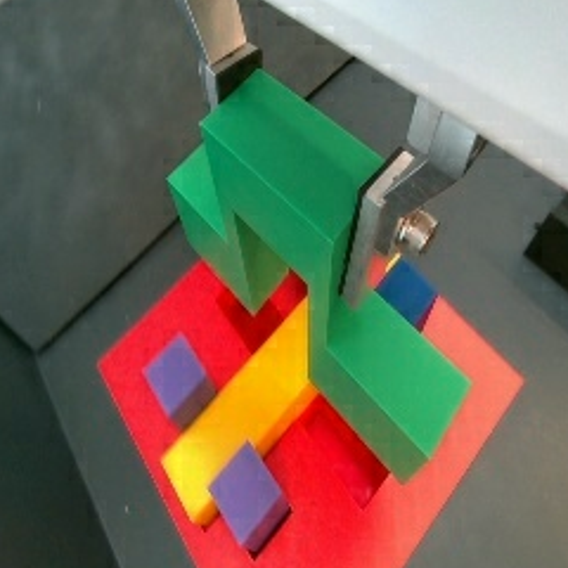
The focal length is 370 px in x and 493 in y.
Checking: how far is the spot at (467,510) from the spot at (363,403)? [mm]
about 179 millimeters
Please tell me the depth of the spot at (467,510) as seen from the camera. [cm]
about 28.3 centimeters
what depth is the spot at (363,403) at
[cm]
about 16.7 centimeters
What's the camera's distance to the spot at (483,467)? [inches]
about 11.5 inches
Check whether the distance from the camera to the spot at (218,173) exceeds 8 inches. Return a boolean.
false
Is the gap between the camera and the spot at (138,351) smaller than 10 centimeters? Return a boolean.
false
